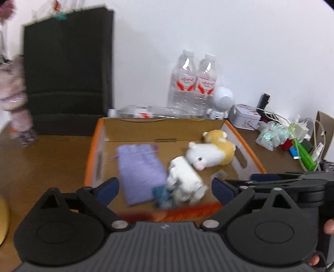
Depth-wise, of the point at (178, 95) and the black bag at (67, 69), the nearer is the black bag at (67, 69).
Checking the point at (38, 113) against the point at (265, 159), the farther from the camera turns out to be the point at (265, 159).
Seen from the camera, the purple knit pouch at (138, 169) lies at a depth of 31 cm.
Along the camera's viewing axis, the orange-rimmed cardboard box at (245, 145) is 33 cm out.
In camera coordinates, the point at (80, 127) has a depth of 37 cm.
